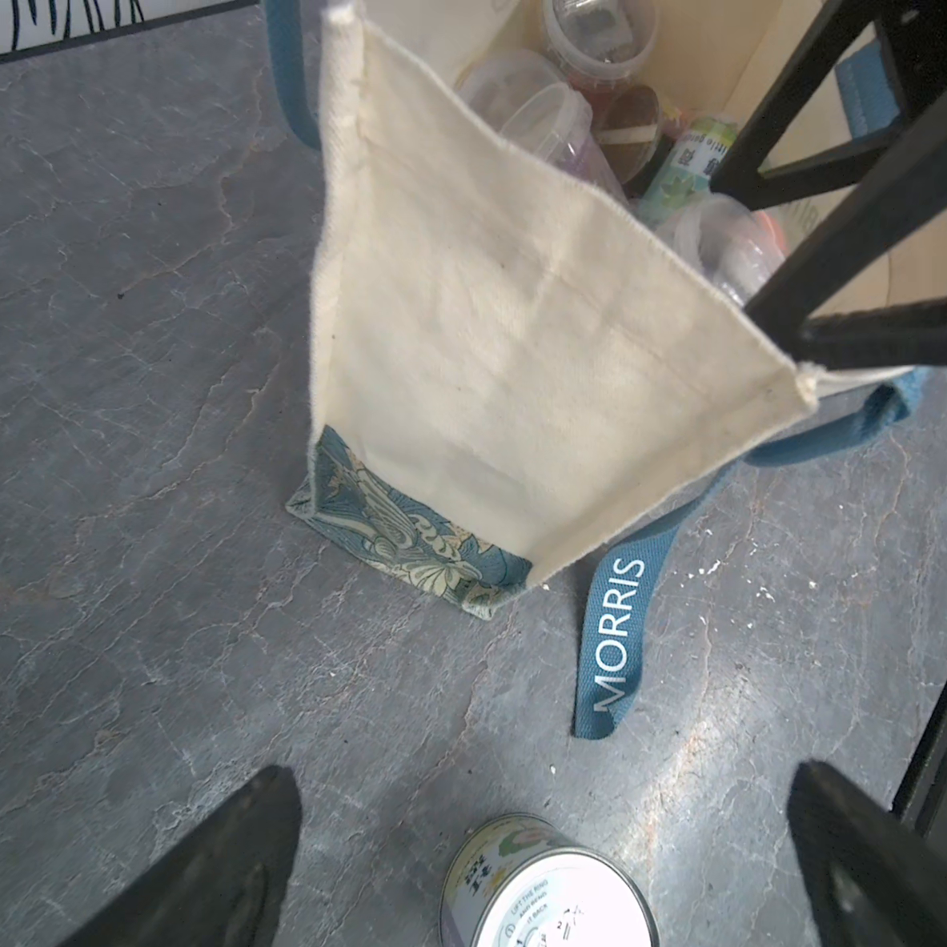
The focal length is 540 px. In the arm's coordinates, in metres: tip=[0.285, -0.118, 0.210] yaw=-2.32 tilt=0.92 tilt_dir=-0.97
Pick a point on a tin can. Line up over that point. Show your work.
Tin can: at (539, 898)
Going straight down, the gripper lands at: (431, 757)
Offset right in the image ≈ 0.036 m
Offset up in the image ≈ -0.043 m
Image right, in the arm's axes = (cos(yaw), sin(yaw)) = (cos(-2.32), sin(-2.32)) = (-0.681, -0.732)
Image up, in the arm's axes = (-sin(yaw), cos(yaw)) = (0.732, -0.681)
Move = offset right × image right + offset up × image up = 0.036 × (-0.681, -0.732) + (-0.043) × (0.732, -0.681) = (-0.056, 0.003) m
Target = tip + move = (0.285, -0.118) + (-0.056, 0.003) = (0.229, -0.115) m
Distance to move = √((-0.056)² + 0.003²) = 0.056 m
Lined up to begin with (within 0.02 m)? 0.056 ≥ 0.02, so no
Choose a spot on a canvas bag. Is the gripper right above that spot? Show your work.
Canvas bag: at (539, 378)
Going straight down, the gripper lands at: (431, 757)
Offset right in the image ≈ 0.005 m
Offset up in the image ≈ 0.095 m
Image right, in the arm's axes = (cos(yaw), sin(yaw)) = (cos(-2.32), sin(-2.32)) = (-0.681, -0.732)
Image up, in the arm's axes = (-sin(yaw), cos(yaw)) = (0.732, -0.681)
Move = offset right × image right + offset up × image up = 0.005 × (-0.681, -0.732) + 0.095 × (0.732, -0.681) = (0.066, -0.068) m
Target = tip + move = (0.285, -0.118) + (0.066, -0.068) = (0.351, -0.186) m
Distance to move = √(0.066² + (-0.068)²) = 0.095 m
Lined up (within 0.02 m)? 0.095 ≥ 0.02, so no
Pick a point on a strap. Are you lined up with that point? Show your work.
Strap: at (630, 568)
Going straight down, the gripper lands at: (431, 757)
Offset right in the image ≈ 0.102 m
Offset up in the image ≈ 0.093 m
Image right, in the arm's axes = (cos(yaw), sin(yaw)) = (cos(-2.32), sin(-2.32)) = (-0.681, -0.732)
Image up, in the arm's axes = (-sin(yaw), cos(yaw)) = (0.732, -0.681)
Move = offset right × image right + offset up × image up = 0.102 × (-0.681, -0.732) + 0.093 × (0.732, -0.681) = (-0.001, -0.138) m
Target = tip + move = (0.285, -0.118) + (-0.001, -0.138) = (0.284, -0.256) m
Distance to move = √((-0.001)² + (-0.138)²) = 0.138 m
Lined up (within 0.02 m)? 0.138 ≥ 0.02, so no
